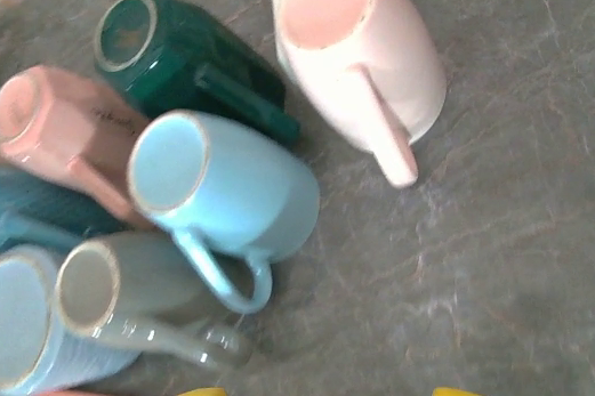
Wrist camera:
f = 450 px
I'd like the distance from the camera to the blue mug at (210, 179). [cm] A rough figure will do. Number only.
23
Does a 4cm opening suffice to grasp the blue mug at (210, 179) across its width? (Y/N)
N
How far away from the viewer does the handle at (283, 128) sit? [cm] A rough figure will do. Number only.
29
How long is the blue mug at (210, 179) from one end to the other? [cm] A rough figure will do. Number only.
12
